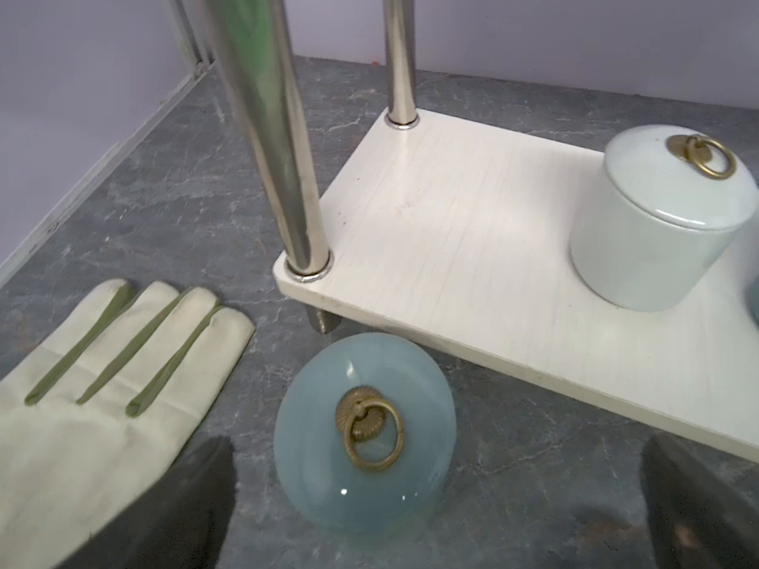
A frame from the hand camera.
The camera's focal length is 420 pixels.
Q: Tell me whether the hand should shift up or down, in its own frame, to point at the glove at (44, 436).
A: Down.
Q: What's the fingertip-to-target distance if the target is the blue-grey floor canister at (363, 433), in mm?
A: About 89 millimetres.
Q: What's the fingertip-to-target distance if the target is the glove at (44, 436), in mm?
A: About 277 millimetres.
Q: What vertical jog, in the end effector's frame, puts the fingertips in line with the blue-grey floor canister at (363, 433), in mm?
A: Down: 63 millimetres.
